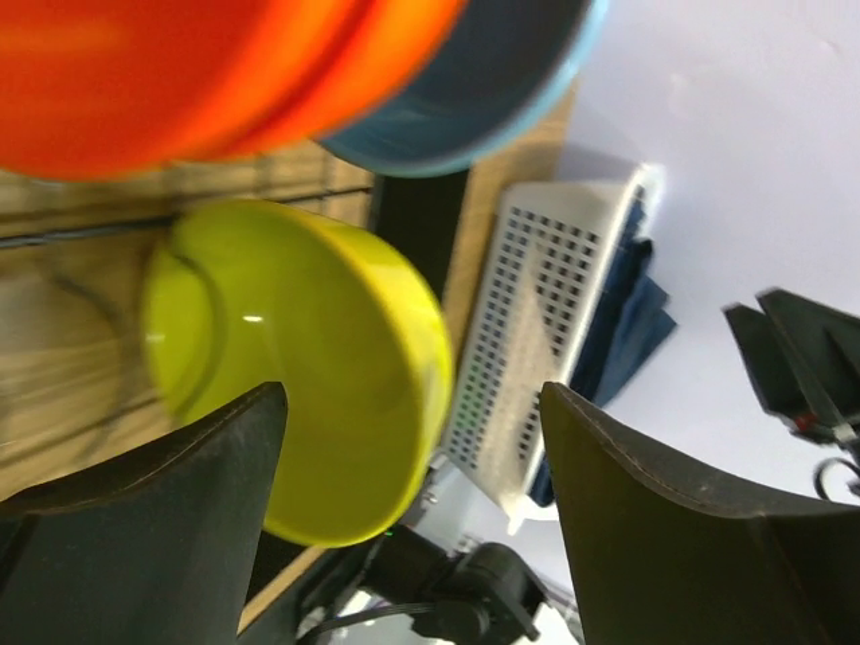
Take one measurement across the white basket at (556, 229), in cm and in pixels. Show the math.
Real size ≈ 29.0 cm
Edge pixels: (487, 493), (585, 183)
Apparent size = √((585 - 487)² + (493 - 183)²) = 325 px
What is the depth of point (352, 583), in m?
0.45
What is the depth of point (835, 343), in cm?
28.8
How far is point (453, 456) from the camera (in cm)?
52.3
